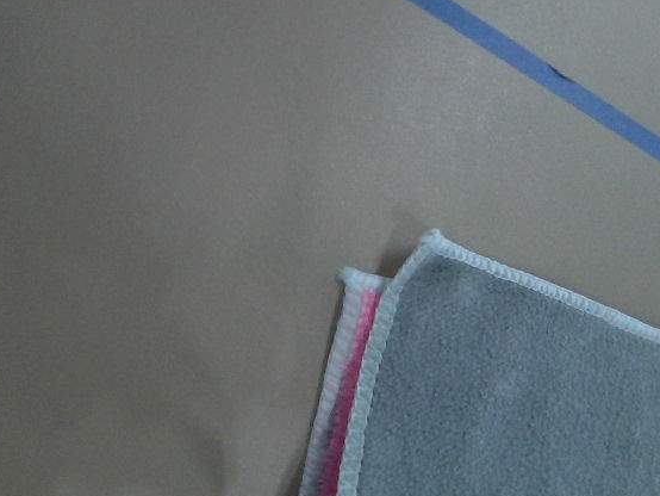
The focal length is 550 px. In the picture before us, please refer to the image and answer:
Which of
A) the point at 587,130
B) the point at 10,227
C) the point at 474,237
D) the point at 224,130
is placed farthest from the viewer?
the point at 587,130

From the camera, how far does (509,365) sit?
0.204 m

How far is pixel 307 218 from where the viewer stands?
18.6 cm

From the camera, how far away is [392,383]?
187 millimetres

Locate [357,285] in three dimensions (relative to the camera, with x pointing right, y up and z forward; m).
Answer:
(0.010, -0.013, 0.189)

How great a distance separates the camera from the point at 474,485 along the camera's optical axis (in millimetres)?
196

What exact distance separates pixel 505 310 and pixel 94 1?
17.3 centimetres

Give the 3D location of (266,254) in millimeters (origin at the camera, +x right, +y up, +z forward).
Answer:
(-21, -2, 180)

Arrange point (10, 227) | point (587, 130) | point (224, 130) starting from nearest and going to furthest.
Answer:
point (10, 227) → point (224, 130) → point (587, 130)

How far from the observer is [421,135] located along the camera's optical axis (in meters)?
0.202

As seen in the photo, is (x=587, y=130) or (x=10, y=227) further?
(x=587, y=130)

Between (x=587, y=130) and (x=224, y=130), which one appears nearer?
(x=224, y=130)

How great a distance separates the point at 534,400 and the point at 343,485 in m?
0.080

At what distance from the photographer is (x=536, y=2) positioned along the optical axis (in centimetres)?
22.4

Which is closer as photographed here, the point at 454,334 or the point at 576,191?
the point at 454,334

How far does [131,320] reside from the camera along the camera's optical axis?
166 mm

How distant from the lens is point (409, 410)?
18.9 centimetres

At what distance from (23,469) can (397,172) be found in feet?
0.484

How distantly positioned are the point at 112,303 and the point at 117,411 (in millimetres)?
32

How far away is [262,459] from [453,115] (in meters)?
0.138

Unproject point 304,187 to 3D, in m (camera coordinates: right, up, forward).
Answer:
(-0.009, 0.020, 0.186)

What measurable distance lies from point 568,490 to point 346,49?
0.598 feet

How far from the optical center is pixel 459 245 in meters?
0.204
